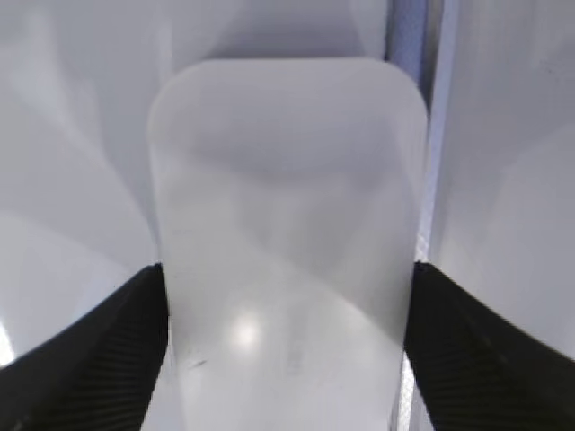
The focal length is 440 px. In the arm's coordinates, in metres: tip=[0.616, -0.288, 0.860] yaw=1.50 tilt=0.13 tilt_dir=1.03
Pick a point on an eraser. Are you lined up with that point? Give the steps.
Eraser: pixel (287, 198)
Where the gripper would land: (285, 291)
Offset right in the picture: about 0.001 m
Offset up in the picture: about 0.030 m
Picture right, in the arm's axes = (cos(yaw), sin(yaw)) = (cos(1.50), sin(1.50)) = (0.071, 0.997)
Picture up, in the arm's axes = (-sin(yaw), cos(yaw)) = (-0.997, 0.071)
Move = offset right * picture right + offset up * picture up = 0.001 * (0.071, 0.997) + 0.030 * (-0.997, 0.071) = (-0.030, 0.003) m
Target = tip + move = (0.616, -0.288) + (-0.030, 0.003) = (0.586, -0.285) m
Length of the move = sqrt((-0.030)^2 + 0.003^2) = 0.030 m
Lined up (within 0.02 m)? 0.030 >= 0.02, so no
